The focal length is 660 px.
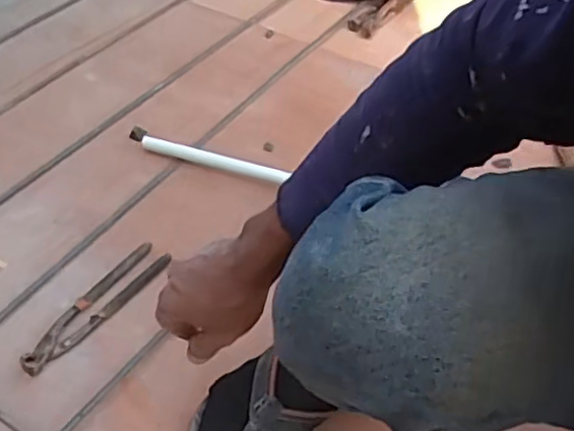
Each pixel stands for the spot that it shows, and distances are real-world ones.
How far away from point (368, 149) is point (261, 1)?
0.976 meters

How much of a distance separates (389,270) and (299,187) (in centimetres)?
22.2

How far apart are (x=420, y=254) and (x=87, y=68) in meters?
0.959

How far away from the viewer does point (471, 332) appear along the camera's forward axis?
258 millimetres

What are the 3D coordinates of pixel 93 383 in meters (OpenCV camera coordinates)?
(-0.219, 0.191, 0.741)

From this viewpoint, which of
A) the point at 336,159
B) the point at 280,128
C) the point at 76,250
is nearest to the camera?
the point at 336,159

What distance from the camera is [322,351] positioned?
29.6 centimetres

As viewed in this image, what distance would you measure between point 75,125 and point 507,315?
3.175ft

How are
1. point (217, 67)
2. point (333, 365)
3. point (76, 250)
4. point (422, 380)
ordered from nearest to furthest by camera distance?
point (422, 380) < point (333, 365) < point (76, 250) < point (217, 67)

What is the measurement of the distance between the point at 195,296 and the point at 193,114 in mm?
612

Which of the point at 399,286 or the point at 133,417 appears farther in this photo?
the point at 133,417

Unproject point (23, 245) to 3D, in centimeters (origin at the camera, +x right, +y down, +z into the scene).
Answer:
(-35.4, 4.0, 87.6)

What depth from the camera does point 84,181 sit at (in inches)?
37.96

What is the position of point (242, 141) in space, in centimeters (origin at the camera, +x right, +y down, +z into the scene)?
(-7.0, -11.5, 102.7)

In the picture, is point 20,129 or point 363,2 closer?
point 20,129

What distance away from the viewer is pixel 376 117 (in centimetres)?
43.8

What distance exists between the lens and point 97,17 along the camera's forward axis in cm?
129.9

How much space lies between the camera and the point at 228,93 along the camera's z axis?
1.119m

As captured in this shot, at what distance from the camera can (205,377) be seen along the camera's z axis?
71.2 centimetres

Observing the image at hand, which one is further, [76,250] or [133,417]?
[76,250]

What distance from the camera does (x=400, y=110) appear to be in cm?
41.8

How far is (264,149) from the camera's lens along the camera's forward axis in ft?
3.328

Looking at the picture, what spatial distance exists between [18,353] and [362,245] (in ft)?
1.971
